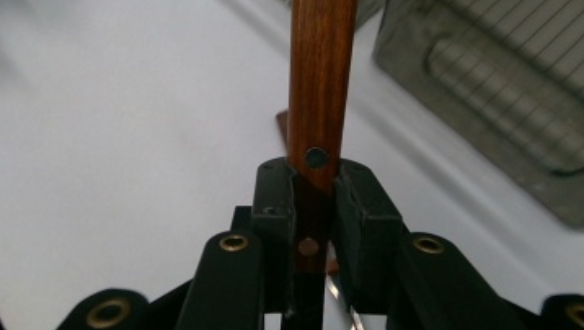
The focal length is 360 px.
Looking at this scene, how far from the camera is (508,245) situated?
0.190 meters

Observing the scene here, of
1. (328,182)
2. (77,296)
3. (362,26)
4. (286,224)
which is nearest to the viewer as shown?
(286,224)

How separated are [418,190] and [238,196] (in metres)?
0.103

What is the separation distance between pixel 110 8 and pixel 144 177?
14.0 cm

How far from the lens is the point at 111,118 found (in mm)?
232

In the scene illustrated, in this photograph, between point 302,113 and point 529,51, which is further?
point 529,51

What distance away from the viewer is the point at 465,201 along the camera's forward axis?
0.199 m

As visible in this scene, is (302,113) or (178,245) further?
(178,245)

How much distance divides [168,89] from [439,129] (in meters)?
0.174

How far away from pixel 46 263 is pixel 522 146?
26.9cm

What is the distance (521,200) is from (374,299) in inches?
6.31

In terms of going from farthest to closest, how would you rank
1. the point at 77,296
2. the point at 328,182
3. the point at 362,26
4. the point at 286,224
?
the point at 362,26 > the point at 77,296 > the point at 328,182 > the point at 286,224

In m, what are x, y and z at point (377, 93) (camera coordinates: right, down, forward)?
(0.053, -0.044, 0.221)

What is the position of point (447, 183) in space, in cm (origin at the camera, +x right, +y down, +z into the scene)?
(8.7, 1.0, 20.2)

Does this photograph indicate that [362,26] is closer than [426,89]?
No

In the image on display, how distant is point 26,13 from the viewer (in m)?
0.266

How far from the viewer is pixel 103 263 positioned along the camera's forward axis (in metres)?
0.205

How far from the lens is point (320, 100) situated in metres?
0.085

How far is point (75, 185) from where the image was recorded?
22.0cm

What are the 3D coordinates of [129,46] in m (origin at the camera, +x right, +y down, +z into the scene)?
(-0.117, -0.085, 0.248)

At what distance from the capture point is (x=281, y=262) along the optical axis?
7.3 cm

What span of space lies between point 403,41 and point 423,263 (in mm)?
151

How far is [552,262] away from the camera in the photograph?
187 millimetres
